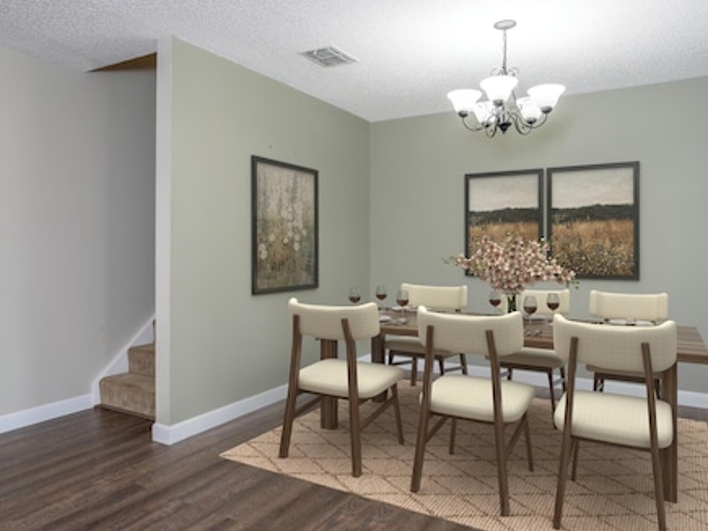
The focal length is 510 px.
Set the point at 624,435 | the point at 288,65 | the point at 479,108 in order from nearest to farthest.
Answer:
1. the point at 624,435
2. the point at 479,108
3. the point at 288,65

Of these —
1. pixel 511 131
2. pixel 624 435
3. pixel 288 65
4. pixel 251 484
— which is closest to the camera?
pixel 624 435

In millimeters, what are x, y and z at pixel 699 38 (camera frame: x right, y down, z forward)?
(2288, -1507, 3225)

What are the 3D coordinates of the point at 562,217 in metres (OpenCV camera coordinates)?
(1.88, -0.44, 4.48)

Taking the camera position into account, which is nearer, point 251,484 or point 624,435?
point 624,435

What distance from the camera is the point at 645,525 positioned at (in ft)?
7.53

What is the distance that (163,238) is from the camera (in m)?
3.41

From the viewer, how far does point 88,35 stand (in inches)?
132

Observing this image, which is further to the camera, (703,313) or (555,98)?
(703,313)

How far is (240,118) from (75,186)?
1384 millimetres

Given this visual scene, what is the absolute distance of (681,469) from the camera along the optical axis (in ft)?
9.45

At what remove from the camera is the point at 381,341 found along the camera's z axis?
3.89 m

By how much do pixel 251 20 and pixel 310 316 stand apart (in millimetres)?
1864

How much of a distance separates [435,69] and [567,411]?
274 cm

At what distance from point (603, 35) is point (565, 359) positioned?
2.25 meters

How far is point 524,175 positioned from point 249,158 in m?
2.51

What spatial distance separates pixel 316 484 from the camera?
110 inches

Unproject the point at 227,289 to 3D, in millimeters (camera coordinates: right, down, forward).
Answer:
(-940, 171, 3831)

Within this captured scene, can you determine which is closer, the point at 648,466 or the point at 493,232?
the point at 648,466

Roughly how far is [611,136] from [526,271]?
2.09 m

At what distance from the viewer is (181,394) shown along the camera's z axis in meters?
3.48

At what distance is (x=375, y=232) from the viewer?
18.2 feet

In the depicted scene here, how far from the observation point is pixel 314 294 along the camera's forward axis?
4749mm
